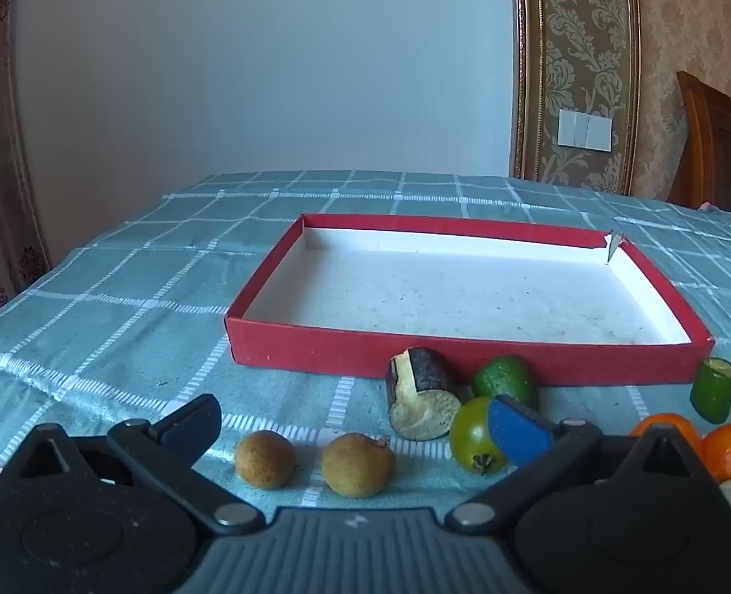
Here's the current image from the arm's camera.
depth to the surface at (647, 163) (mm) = 964
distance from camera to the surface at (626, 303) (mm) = 303
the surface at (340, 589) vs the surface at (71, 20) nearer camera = surface at (340, 589)
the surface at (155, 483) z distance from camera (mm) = 66
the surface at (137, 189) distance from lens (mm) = 864
